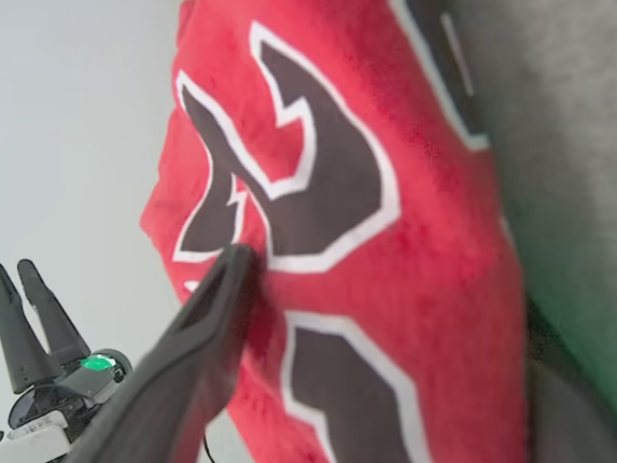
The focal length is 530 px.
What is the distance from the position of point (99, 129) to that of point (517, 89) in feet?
2.949

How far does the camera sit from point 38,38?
85.2 centimetres

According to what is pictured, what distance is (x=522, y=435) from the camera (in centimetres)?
7.5

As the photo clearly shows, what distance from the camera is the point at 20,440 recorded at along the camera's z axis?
318 mm

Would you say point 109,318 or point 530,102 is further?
point 109,318

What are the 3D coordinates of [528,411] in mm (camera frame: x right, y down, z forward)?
(32, 27, 75)

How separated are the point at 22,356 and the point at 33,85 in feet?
2.152

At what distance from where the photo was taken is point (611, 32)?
58 millimetres

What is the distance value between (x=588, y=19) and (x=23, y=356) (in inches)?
14.13

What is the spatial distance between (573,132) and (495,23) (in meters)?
0.020

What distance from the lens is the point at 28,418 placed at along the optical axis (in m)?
0.328

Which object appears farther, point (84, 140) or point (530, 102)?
point (84, 140)

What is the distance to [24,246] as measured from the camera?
0.866 metres

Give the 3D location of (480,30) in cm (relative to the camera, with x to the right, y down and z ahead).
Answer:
(2.6, -3.1, 7.9)

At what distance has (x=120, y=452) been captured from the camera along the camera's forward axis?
6.8cm

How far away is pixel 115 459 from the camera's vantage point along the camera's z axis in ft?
0.222

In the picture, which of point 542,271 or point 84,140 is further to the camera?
point 84,140

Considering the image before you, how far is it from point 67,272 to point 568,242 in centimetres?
91.2

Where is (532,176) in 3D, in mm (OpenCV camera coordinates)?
(35, -9, 80)

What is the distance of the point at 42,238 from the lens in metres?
0.876

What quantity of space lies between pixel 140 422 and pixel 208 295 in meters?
0.028
